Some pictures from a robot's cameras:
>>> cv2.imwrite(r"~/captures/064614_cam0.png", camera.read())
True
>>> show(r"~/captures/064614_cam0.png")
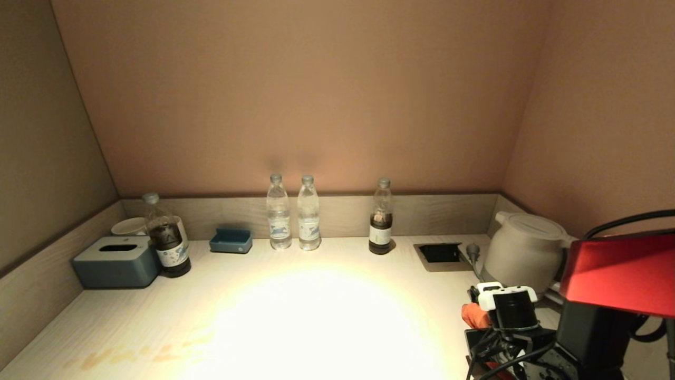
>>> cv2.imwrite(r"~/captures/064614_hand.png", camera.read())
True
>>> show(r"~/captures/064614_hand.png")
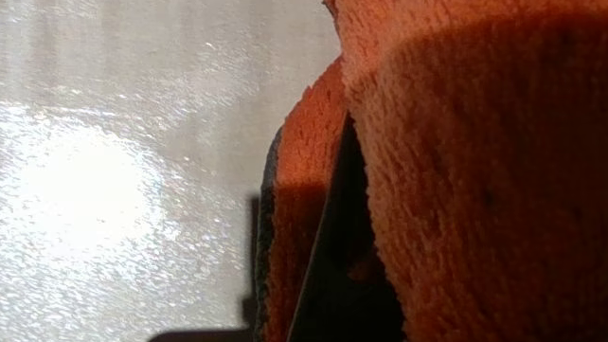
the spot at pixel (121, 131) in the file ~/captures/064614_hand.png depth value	5 inches.
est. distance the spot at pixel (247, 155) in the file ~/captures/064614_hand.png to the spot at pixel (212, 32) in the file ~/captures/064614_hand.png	1 inch.
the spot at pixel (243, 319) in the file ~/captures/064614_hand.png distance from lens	5 inches.
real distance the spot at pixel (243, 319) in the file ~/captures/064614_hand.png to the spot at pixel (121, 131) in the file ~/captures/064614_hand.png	2 inches.
